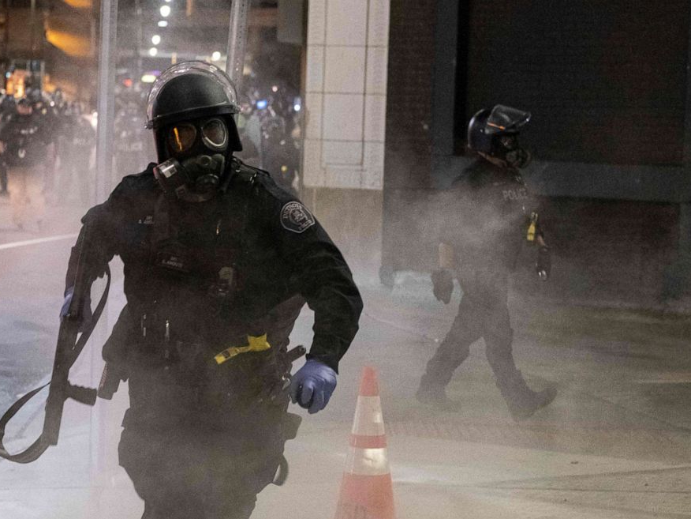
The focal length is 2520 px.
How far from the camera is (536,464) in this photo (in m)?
12.0

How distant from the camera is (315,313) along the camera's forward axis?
7.00 metres

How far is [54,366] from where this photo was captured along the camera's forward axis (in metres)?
7.14

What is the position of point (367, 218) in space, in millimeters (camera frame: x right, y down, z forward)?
(210, -384, 23578)

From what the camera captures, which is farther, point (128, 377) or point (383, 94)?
point (383, 94)

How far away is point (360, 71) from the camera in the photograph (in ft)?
76.8

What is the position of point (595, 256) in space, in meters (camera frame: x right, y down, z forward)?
(2.27, -0.03, 22.88)

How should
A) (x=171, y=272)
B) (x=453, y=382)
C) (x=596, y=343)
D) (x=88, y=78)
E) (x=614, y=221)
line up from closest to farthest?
(x=171, y=272) → (x=453, y=382) → (x=596, y=343) → (x=614, y=221) → (x=88, y=78)

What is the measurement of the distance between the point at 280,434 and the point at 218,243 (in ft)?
1.90

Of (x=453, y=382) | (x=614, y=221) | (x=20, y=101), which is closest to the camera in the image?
(x=453, y=382)

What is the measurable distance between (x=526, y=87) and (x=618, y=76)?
2.80 ft

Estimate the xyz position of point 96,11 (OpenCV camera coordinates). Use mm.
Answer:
(-2386, -2375, 24169)

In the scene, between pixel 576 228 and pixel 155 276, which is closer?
pixel 155 276

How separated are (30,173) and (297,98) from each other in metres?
23.4

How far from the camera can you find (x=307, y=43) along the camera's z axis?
77.5 ft

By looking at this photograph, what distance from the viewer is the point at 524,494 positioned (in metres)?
10.9

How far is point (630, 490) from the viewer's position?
438 inches

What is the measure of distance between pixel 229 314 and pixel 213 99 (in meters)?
0.60

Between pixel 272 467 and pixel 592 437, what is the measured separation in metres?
6.43

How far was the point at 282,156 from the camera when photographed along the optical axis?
38249 mm

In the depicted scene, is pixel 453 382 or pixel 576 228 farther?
pixel 576 228

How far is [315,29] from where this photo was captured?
76.7ft

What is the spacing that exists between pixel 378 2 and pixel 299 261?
16.4m
